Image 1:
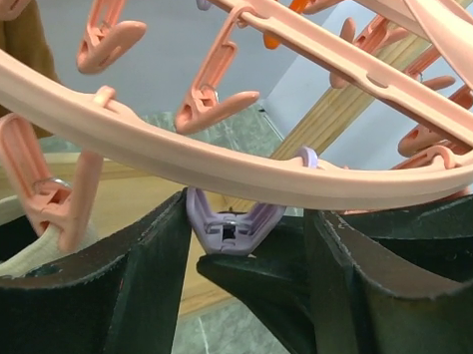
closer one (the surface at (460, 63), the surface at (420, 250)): The surface at (420, 250).
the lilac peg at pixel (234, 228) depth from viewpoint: 156 mm.
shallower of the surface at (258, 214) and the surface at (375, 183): The surface at (375, 183).
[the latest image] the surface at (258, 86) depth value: 871 mm.
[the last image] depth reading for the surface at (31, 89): 102 mm.
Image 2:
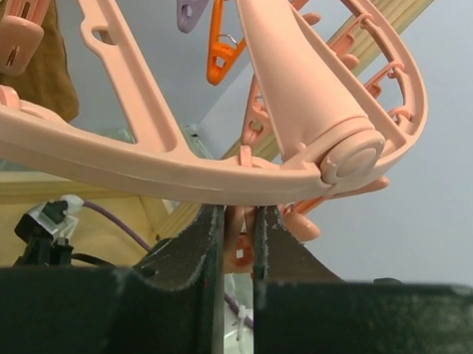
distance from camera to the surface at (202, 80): 794 mm.
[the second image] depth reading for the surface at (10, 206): 508 mm.
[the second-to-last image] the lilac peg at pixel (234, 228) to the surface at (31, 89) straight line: 86 mm.
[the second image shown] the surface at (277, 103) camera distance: 124 mm.
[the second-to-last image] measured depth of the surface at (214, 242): 155 mm.
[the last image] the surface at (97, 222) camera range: 572 mm.
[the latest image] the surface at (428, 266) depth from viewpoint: 702 mm.
